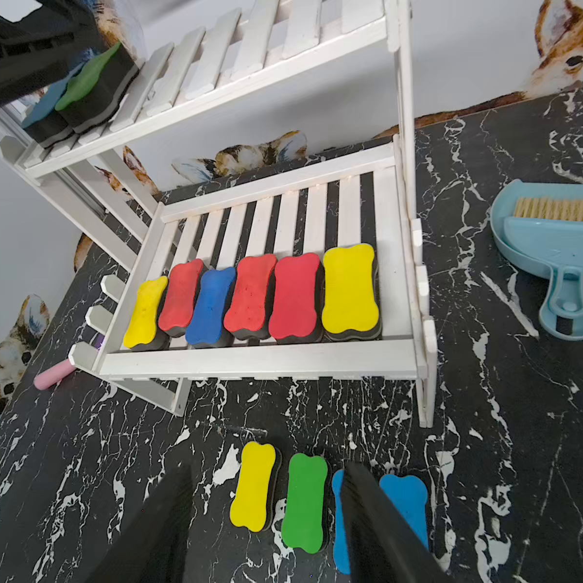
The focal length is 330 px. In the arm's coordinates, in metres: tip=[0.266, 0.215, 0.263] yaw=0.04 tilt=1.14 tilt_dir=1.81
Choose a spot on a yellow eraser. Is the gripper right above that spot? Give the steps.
Yellow eraser: pixel (250, 505)
Where the gripper would land: (386, 530)
Gap right in the picture: about -0.120 m
Gap up in the picture: about 0.020 m
Picture right, in the arm's axes = (cos(yaw), sin(yaw)) = (cos(0.04), sin(0.04)) = (0.999, 0.040)
Picture up, in the arm's axes = (-sin(yaw), cos(yaw)) = (-0.040, 0.999)
Move = gap right * picture right + gap up * picture up = -0.120 * (0.999, 0.040) + 0.020 * (-0.040, 0.999) = (-0.121, 0.015) m
Goal = tip + move = (0.266, 0.215) + (-0.121, 0.015) = (0.145, 0.230) m
Length of the move = sqrt((-0.121)^2 + 0.015^2) = 0.122 m
Lined up (within 0.02 m)? 0.122 >= 0.02, so no
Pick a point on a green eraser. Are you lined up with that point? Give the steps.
Green eraser: pixel (302, 527)
Where the gripper would land: (386, 530)
Gap right in the picture: about -0.069 m
Gap up in the picture: about 0.002 m
Picture right, in the arm's axes = (cos(yaw), sin(yaw)) = (cos(0.04), sin(0.04)) = (0.999, 0.040)
Picture up, in the arm's axes = (-sin(yaw), cos(yaw)) = (-0.040, 0.999)
Move = gap right * picture right + gap up * picture up = -0.069 * (0.999, 0.040) + 0.002 * (-0.040, 0.999) = (-0.069, -0.001) m
Goal = tip + move = (0.266, 0.215) + (-0.069, -0.001) = (0.197, 0.214) m
Length of the move = sqrt((-0.069)^2 + (-0.001)^2) = 0.069 m
Lined up (within 0.02 m)? 0.069 >= 0.02, so no
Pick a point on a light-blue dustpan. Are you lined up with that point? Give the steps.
Light-blue dustpan: pixel (577, 253)
Where the gripper would land: (386, 530)
Gap right in the picture: about 0.219 m
Gap up in the picture: about 0.198 m
Picture right, in the arm's axes = (cos(yaw), sin(yaw)) = (cos(0.04), sin(0.04)) = (0.999, 0.040)
Picture up, in the arm's axes = (-sin(yaw), cos(yaw)) = (-0.040, 0.999)
Move = gap right * picture right + gap up * picture up = 0.219 * (0.999, 0.040) + 0.198 * (-0.040, 0.999) = (0.211, 0.207) m
Goal = tip + move = (0.266, 0.215) + (0.211, 0.207) = (0.477, 0.422) m
Length of the move = sqrt(0.211^2 + 0.207^2) = 0.296 m
Lined up (within 0.02 m)? 0.296 >= 0.02, so no
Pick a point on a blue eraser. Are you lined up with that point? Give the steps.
Blue eraser: pixel (205, 334)
Where the gripper would land: (386, 530)
Gap right in the picture: about -0.098 m
Gap up in the picture: about 0.118 m
Picture right, in the arm's axes = (cos(yaw), sin(yaw)) = (cos(0.04), sin(0.04)) = (0.999, 0.040)
Picture up, in the arm's axes = (-sin(yaw), cos(yaw)) = (-0.040, 0.999)
Move = gap right * picture right + gap up * picture up = -0.098 * (0.999, 0.040) + 0.118 * (-0.040, 0.999) = (-0.103, 0.114) m
Goal = tip + move = (0.266, 0.215) + (-0.103, 0.114) = (0.163, 0.329) m
Length of the move = sqrt((-0.103)^2 + 0.114^2) = 0.154 m
Lined up (within 0.02 m)? 0.154 >= 0.02, so no
